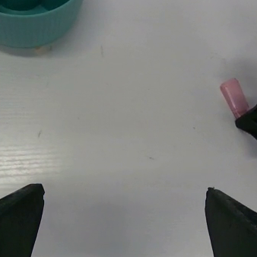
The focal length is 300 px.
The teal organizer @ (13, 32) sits 0.234 m from the gripper's fingertips.
